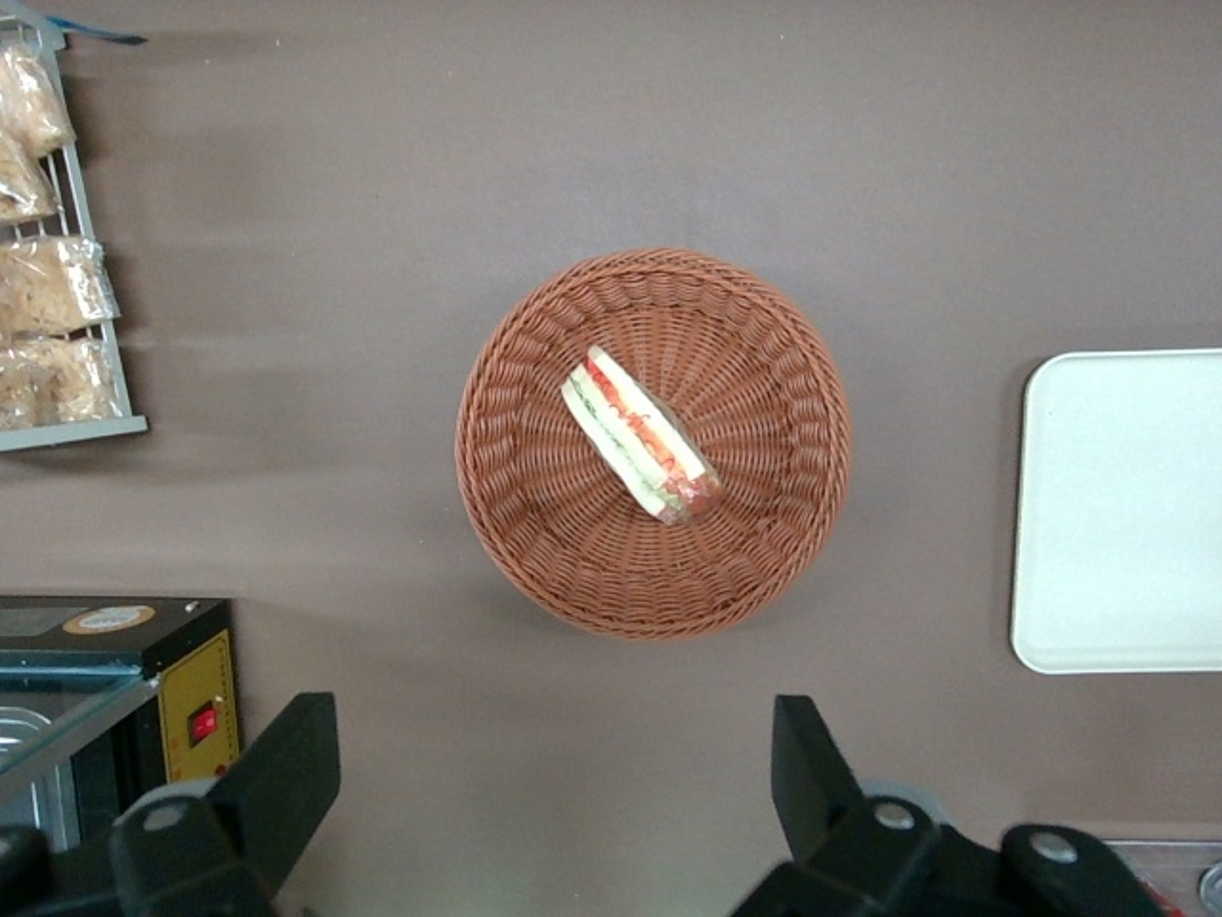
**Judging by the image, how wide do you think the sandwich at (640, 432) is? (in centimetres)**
5.3 centimetres

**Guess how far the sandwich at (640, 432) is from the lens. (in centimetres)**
50.1 centimetres

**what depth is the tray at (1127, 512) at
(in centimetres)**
59.8 centimetres

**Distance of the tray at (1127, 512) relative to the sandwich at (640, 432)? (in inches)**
16.3 inches

